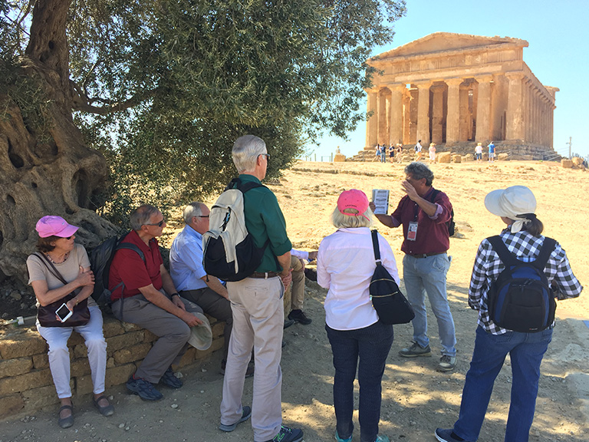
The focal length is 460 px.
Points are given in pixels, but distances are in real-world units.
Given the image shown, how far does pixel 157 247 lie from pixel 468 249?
963 centimetres

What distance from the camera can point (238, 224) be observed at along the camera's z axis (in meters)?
3.34

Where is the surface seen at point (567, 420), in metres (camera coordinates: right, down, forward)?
(2.43, 1.78, 4.12)

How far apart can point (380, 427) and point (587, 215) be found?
16.6m

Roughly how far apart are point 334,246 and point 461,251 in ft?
31.4

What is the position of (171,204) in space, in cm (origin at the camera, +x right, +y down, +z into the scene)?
(-185, -25, 698)

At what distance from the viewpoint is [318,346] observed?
5.70 metres

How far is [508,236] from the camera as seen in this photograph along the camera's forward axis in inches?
131

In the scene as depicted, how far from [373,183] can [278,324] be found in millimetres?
17674

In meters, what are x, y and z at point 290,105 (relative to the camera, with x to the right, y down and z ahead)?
(-0.05, -1.29, 5.19)

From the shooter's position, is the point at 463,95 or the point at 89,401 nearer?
the point at 89,401

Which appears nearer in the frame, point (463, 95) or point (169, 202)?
point (169, 202)

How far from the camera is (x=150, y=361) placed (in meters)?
4.30

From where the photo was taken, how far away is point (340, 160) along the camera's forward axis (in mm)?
39219

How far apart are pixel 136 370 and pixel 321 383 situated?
1.83 metres

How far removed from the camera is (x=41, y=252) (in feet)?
13.2

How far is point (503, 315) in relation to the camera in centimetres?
319

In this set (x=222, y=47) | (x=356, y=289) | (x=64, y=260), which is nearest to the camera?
(x=356, y=289)

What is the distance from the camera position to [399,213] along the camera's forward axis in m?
5.38

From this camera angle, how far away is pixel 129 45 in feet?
20.3

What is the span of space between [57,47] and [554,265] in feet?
20.0

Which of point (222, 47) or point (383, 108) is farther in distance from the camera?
point (383, 108)

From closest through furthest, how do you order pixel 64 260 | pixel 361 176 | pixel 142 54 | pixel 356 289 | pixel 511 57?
pixel 356 289, pixel 64 260, pixel 142 54, pixel 361 176, pixel 511 57
